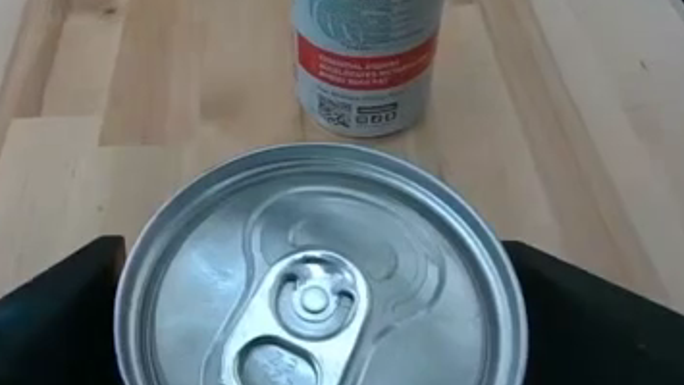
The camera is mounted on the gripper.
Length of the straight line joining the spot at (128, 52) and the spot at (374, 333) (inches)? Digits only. 9.8
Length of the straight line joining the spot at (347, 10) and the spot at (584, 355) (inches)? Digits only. 5.9
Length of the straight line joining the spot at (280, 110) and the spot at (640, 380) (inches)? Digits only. 8.3
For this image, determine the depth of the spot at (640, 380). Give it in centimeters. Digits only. 7.6
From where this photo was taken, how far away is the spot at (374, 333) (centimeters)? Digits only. 8.2
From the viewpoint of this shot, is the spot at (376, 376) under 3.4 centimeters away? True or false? False
